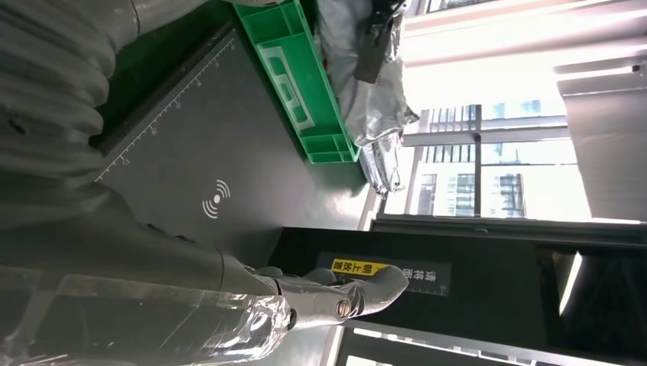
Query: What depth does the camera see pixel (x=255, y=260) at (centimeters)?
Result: 54.1
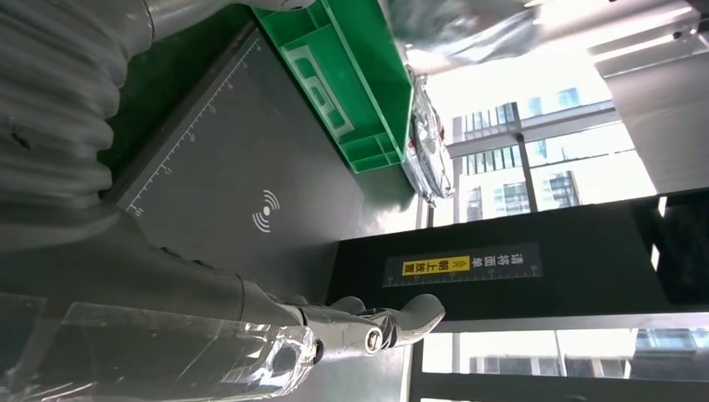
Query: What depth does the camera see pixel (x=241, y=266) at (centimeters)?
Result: 40.2
